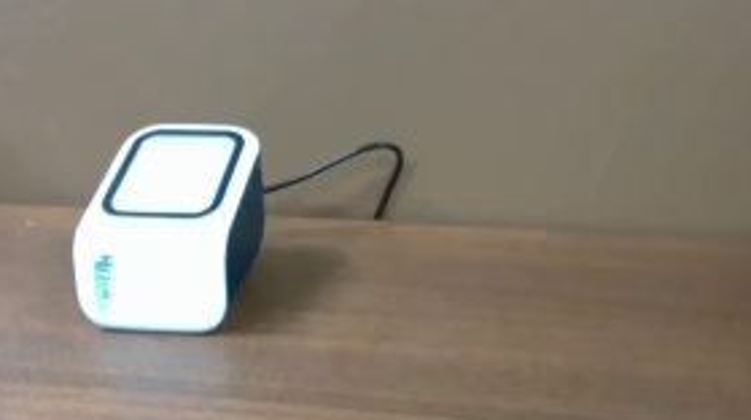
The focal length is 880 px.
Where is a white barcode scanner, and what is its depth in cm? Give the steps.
Position in the image: (170, 230)
Endpoints: (79, 228), (262, 228)
Size in pixels = 262 - 79 = 183 px
Physical size ≈ 10.4 cm
Distance = focal length · physical size / size in pixels = 880 · 10.4 / 183 = 50.0 cm
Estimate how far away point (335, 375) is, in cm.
46.3
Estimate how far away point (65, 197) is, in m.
0.673
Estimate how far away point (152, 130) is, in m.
0.552
